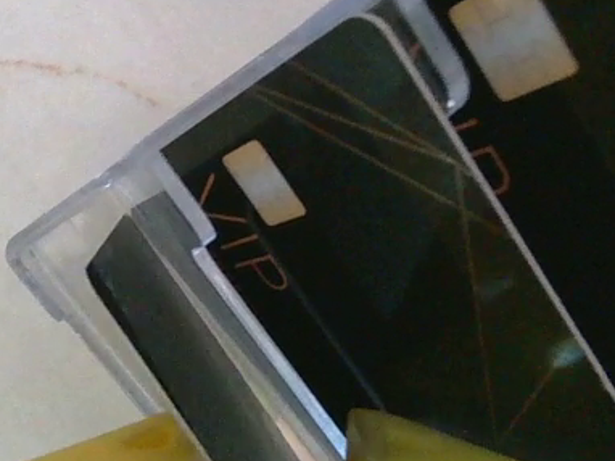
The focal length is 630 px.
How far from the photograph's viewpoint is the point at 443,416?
0.09 meters

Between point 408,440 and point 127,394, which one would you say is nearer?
point 408,440

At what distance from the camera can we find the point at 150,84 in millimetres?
119

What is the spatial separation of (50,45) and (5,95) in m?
0.01

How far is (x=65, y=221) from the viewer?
11.6 centimetres

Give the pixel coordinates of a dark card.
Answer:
[198, 358]

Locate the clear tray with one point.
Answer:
[70, 261]

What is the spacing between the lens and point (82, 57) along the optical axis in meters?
0.12

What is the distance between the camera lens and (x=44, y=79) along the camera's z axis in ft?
0.37

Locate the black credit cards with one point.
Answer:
[599,147]

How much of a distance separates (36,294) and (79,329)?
1.1cm

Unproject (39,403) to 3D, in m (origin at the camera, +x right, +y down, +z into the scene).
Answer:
(-0.052, 0.034, 0.121)

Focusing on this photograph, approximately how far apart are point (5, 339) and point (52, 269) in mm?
16

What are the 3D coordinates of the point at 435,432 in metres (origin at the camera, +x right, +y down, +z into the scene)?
(0.017, 0.026, 0.084)

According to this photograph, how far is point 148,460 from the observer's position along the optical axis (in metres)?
0.07

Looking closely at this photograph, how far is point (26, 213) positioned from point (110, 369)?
0.112 feet

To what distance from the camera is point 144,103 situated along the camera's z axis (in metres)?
0.12

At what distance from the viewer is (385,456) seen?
3.03 inches
